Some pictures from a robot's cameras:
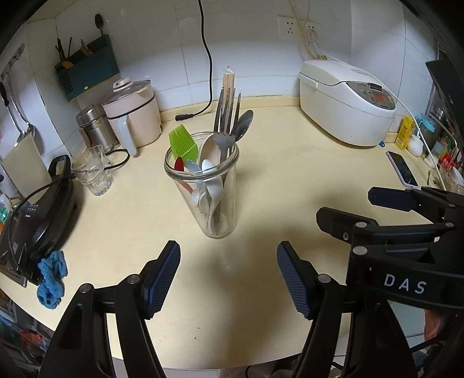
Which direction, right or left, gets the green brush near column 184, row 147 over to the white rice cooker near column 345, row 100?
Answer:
right
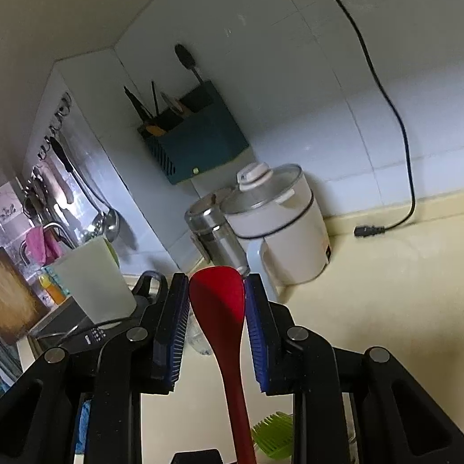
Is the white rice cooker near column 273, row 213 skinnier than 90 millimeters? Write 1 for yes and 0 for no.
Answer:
0
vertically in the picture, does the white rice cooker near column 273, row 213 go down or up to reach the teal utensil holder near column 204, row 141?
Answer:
up
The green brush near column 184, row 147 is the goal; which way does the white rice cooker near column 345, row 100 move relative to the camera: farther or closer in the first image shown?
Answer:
closer
